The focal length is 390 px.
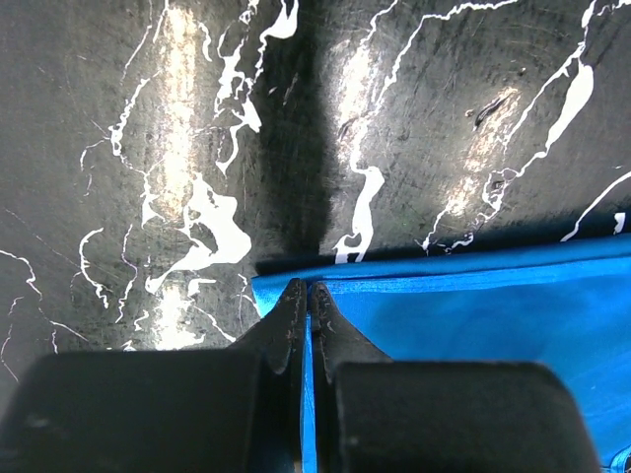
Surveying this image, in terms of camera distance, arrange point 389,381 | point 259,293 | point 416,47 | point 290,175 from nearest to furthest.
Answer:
1. point 389,381
2. point 416,47
3. point 290,175
4. point 259,293

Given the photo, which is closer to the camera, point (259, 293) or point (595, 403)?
point (259, 293)

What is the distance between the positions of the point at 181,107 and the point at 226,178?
2.6cm

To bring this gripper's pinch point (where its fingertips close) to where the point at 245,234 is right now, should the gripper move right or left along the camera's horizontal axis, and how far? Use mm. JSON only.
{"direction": "left", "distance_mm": 25}

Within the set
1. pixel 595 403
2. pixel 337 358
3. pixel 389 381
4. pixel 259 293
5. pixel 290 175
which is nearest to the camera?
pixel 389 381

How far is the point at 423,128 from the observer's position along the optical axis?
127 millimetres

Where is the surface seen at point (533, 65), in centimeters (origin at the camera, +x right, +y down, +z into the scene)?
(6.7, -5.4, 11.8)

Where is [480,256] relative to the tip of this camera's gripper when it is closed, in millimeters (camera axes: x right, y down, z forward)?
(69, -13, 7)

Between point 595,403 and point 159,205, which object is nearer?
point 159,205

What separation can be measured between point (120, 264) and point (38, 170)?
0.139ft

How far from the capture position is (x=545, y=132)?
5.17 inches

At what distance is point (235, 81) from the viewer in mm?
113

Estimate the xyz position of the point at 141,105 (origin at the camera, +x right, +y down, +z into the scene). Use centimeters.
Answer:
(-5.3, -4.0, 11.4)

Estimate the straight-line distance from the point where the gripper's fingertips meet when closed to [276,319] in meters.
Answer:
0.050

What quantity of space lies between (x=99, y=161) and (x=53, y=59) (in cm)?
3.0

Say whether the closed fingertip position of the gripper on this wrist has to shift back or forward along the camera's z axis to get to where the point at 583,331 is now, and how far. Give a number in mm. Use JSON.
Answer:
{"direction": "forward", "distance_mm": 40}

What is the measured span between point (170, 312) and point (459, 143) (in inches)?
5.24

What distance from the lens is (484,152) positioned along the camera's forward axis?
0.134 meters

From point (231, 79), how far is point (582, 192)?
0.445 ft

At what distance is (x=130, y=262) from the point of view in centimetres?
14.7

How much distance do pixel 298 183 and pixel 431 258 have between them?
6.4 centimetres

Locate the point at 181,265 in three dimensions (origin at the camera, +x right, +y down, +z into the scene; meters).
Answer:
(-0.053, 0.010, 0.150)

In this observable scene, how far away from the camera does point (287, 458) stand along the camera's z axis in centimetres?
7.1

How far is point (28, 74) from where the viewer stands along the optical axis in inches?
4.20

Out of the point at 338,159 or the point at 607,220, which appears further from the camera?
the point at 607,220

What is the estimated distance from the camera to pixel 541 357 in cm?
19.9

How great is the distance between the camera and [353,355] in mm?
79
